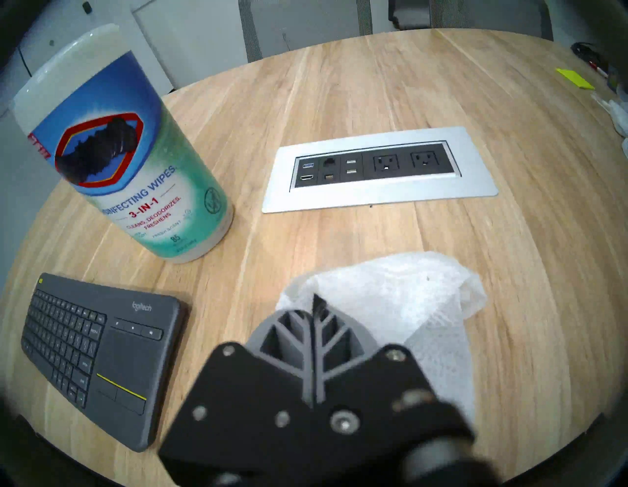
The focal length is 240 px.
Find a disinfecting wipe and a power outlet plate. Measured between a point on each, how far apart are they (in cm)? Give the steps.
Disinfecting wipe: at (90, 110), depth ≈ 12.2 cm
Power outlet plate: at (408, 164), depth ≈ 25.9 cm
Offset across the image ≈ 25.2 cm
Depth offset = 25.9 − 12.2 = 13.7 cm
Straight-line distance = √(offset across the image² + depth offset²) = √(25.2² + 13.7²) = 28.7 cm
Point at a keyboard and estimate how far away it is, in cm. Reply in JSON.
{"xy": [101, 342], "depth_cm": 19.8}
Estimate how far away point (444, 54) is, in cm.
42.0
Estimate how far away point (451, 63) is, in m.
0.390
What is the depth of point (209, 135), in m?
0.415
